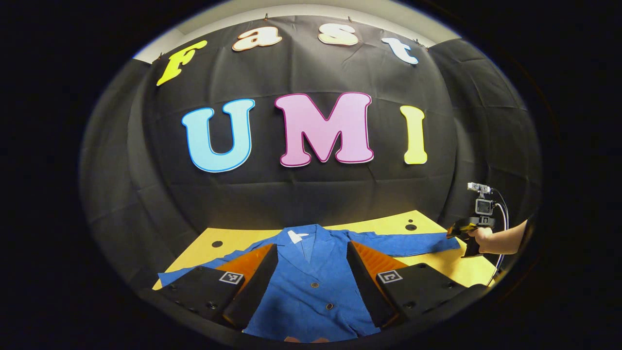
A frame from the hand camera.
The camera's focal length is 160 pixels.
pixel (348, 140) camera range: 573 millimetres
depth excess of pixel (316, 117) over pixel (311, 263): 137 millimetres
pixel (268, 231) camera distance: 666 millimetres
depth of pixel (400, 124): 578 millimetres
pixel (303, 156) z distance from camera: 585 millimetres
